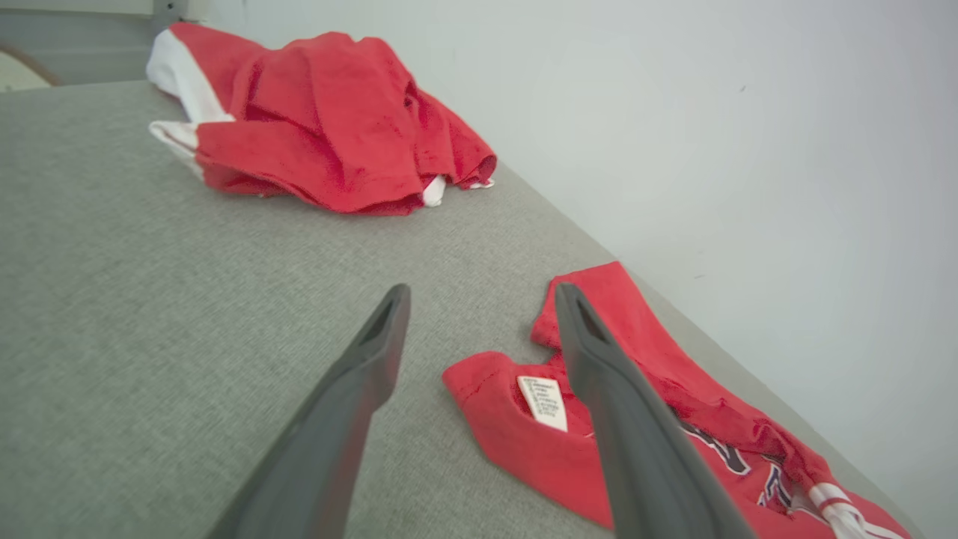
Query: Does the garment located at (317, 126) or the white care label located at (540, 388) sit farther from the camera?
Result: The garment
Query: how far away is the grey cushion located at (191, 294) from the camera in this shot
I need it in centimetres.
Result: About 15.3 cm
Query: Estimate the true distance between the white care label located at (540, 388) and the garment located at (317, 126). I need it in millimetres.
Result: About 208 mm
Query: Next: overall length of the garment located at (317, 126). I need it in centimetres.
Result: About 19.9 cm
